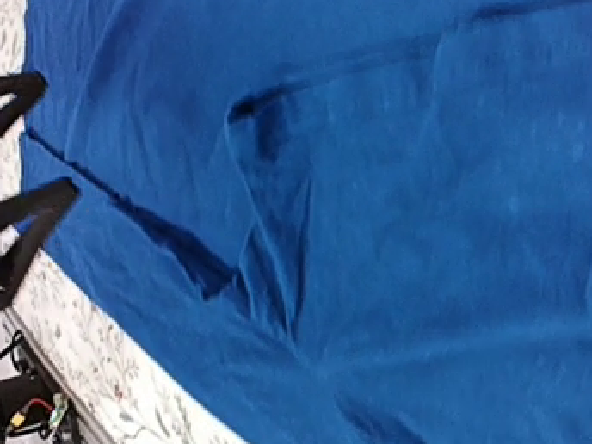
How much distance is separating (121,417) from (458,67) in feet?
1.359

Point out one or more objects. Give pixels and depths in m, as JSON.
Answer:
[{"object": "blue cloth", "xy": [501, 167], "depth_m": 0.172}]

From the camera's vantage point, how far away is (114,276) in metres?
0.400

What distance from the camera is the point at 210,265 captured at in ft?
0.997

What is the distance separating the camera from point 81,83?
41.5 cm

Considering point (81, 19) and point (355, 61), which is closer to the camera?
point (355, 61)

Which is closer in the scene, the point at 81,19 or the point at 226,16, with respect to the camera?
the point at 226,16

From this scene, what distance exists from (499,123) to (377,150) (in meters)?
0.051

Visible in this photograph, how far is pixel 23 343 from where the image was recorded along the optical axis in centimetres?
68.3

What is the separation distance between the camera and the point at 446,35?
0.587ft

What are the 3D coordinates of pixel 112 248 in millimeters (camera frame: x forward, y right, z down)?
(404, -130, 18)

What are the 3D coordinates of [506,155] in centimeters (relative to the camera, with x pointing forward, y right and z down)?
(16.9, 6.4, -2.0)

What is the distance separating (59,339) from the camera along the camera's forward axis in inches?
22.59

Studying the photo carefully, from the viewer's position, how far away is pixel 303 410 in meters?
0.256

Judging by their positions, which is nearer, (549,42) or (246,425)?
(549,42)

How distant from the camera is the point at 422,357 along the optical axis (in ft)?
0.659

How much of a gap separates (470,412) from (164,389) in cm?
25.6

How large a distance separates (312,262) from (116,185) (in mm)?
199
